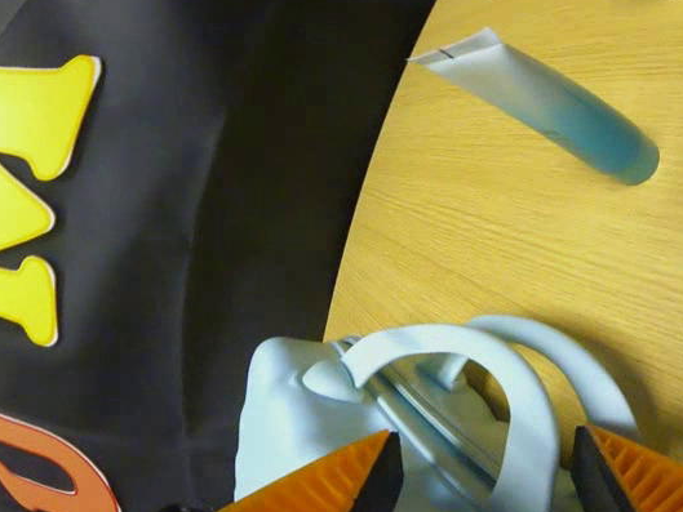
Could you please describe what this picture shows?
Orange and black gripper fingers reach toward a pale blue item with curved handles, near a white and blue tube on a wood-grain surface and a black material with yellow and orange shapes.
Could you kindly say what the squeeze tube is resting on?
The tube is resting on a light wood-grain surface.
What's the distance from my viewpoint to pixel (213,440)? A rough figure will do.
The depth is 500 millimeters.
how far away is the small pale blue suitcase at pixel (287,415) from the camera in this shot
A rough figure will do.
Its depth is about 175 millimeters.
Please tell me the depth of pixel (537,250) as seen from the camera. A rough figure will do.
Estimated at 230 millimeters.
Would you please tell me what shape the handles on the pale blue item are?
The handles are curved into arches.
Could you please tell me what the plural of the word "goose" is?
The plural of "goose" is "geese".
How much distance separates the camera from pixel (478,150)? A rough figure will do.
About 305 millimeters.
